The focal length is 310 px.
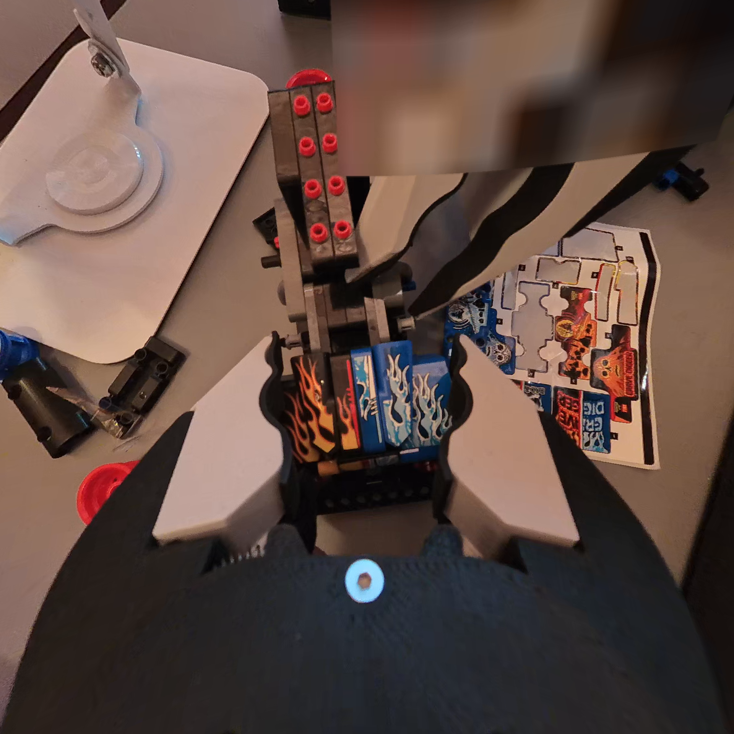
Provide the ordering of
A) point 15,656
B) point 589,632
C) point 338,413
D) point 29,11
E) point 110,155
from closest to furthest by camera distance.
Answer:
point 589,632, point 338,413, point 15,656, point 110,155, point 29,11

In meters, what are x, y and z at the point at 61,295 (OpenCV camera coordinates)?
(-0.190, -0.044, 0.192)

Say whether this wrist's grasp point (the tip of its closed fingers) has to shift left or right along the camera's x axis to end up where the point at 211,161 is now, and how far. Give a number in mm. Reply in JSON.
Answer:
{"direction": "left", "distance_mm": 105}

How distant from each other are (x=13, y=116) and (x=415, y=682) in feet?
1.298

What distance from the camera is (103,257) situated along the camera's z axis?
7.73 inches

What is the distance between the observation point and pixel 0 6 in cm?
24.9

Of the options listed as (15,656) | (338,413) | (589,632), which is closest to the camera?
(589,632)

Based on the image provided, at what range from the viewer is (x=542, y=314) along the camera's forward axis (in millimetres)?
182

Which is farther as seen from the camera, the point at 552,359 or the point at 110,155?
the point at 110,155

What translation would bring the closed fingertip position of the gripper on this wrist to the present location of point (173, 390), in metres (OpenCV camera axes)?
(-0.114, 0.029, 0.029)

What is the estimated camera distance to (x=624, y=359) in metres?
0.175

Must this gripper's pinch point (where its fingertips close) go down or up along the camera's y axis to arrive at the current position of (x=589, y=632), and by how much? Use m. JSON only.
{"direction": "down", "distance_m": 0.053}

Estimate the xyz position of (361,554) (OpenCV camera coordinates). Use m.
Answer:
(-0.003, 0.097, 0.159)

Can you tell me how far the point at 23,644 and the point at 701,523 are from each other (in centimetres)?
35.0

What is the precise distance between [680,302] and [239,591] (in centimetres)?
25.3

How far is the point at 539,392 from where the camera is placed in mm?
172

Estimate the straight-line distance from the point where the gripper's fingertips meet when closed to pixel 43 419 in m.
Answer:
0.184

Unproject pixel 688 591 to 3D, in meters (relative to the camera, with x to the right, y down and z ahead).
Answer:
(0.154, 0.108, 0.147)

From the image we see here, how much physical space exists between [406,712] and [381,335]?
101 millimetres

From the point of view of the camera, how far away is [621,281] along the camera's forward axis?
181mm

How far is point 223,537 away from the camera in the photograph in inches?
2.38

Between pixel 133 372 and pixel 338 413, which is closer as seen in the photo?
pixel 338 413

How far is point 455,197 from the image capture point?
0.656 feet

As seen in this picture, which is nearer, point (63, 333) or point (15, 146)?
point (63, 333)

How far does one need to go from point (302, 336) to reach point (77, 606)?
0.099 meters

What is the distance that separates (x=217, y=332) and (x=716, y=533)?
0.926 ft

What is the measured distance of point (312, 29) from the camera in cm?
23.3
